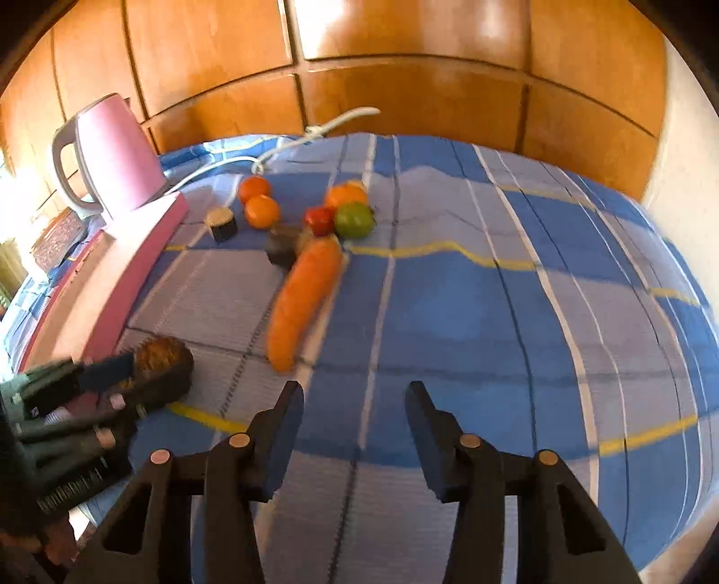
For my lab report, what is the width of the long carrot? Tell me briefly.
About 0.03 m.
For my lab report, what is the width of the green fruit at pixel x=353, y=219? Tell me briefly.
About 0.03 m.
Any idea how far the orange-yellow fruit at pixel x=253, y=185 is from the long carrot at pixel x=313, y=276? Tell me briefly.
approx 0.17 m
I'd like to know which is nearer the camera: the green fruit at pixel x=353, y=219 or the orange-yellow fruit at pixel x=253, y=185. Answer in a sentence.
That would be the green fruit.
